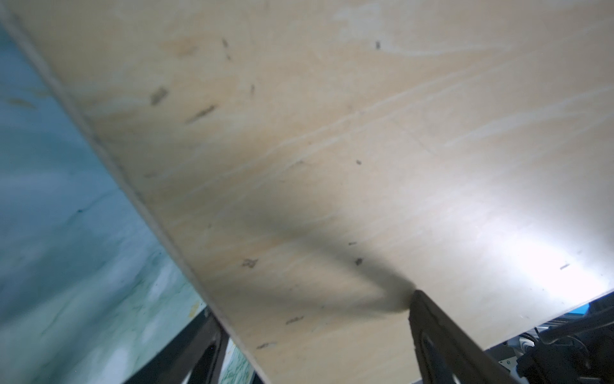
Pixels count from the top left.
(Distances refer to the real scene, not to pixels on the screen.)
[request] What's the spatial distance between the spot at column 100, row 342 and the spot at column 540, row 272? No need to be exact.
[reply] Best guess: 19 centimeters.
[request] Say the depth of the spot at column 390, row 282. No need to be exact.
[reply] The camera is 9 centimeters from the spot at column 390, row 282.
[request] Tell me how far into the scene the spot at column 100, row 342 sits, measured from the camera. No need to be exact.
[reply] The depth is 8 centimeters.
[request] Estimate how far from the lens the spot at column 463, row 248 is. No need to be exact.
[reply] I'd say 9 centimeters.
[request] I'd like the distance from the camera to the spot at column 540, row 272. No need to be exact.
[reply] Looks like 10 centimeters.
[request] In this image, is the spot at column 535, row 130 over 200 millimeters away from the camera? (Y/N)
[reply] N
